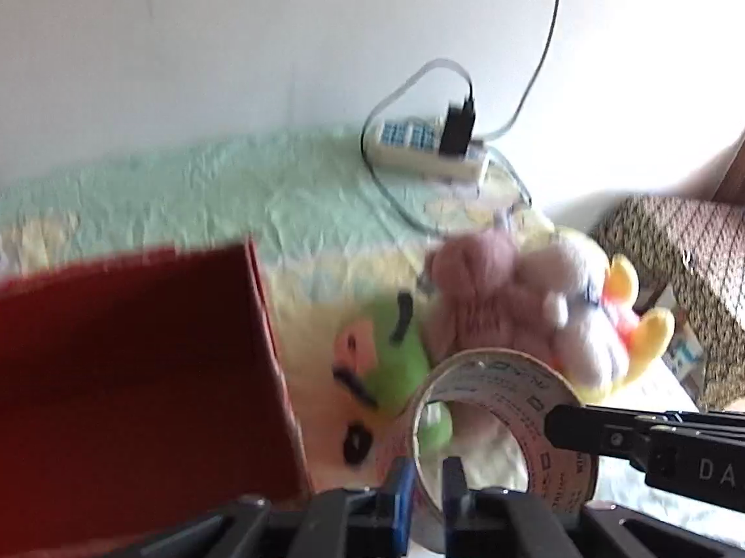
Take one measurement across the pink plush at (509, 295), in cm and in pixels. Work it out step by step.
Real size ≈ 8.6 cm
Edge pixels: (437, 296), (551, 295)
Size in pixels = sqrt((551 - 437)^2 + (296 - 295)^2) = 114 px
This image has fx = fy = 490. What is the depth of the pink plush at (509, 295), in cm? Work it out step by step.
Distance from the camera = focal length * real size / size in pixels = 490 * 8.6 / 114 = 37.0 cm
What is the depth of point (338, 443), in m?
0.37
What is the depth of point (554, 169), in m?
0.95
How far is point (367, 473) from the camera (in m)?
0.36
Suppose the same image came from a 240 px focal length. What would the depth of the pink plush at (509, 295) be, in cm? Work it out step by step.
Distance from the camera = focal length * real size / size in pixels = 240 * 8.6 / 114 = 18.1 cm
